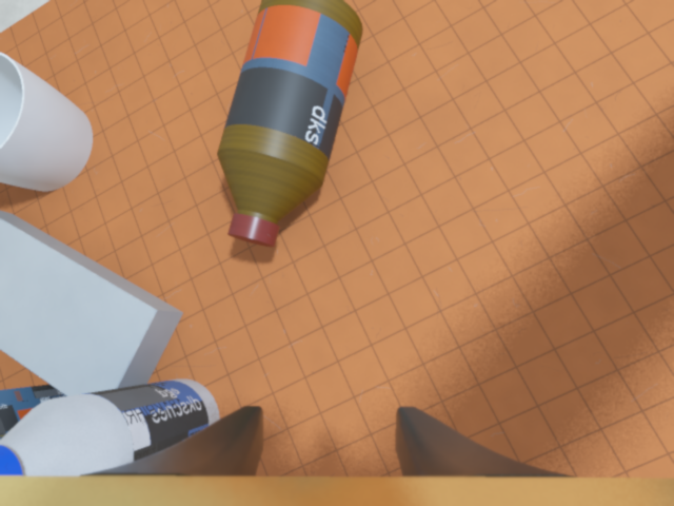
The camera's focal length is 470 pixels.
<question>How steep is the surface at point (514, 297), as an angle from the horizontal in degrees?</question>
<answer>0°.</answer>
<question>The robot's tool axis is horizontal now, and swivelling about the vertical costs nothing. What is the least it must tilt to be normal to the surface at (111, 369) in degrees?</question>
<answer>90°.</answer>
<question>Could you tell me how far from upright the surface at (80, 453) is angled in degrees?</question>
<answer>28°.</answer>
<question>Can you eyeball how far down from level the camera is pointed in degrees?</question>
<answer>74°.</answer>
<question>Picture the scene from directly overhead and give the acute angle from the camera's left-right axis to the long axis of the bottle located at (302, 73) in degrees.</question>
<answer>75°.</answer>
